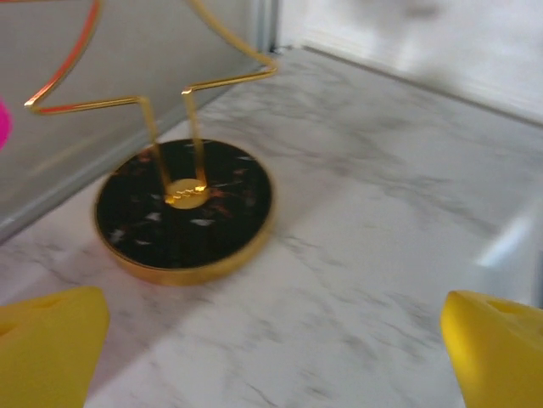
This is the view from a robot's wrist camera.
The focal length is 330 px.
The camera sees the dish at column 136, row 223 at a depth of 266 mm.
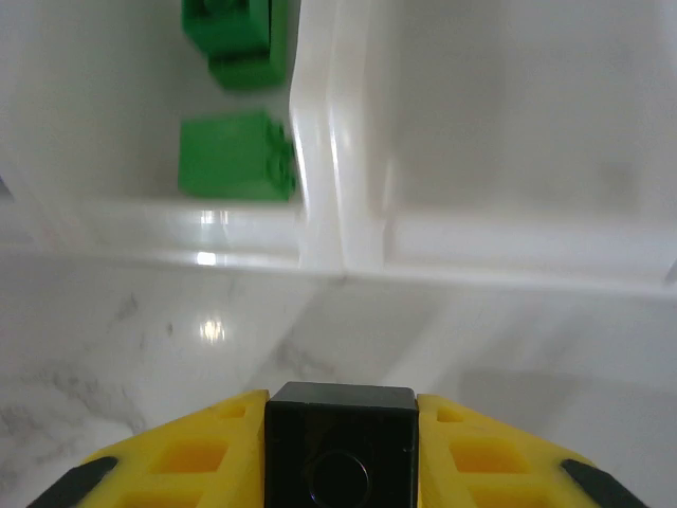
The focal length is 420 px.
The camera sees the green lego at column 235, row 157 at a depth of 168 mm.
